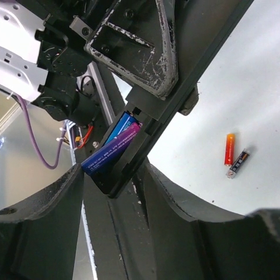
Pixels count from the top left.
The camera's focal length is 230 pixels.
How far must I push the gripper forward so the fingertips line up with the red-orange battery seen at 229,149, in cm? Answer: Roughly 10.0 cm.
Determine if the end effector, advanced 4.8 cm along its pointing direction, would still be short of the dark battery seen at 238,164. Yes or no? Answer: Yes.
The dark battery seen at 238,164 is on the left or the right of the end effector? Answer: Right.
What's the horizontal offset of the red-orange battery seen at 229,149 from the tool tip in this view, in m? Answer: Right 0.152 m.
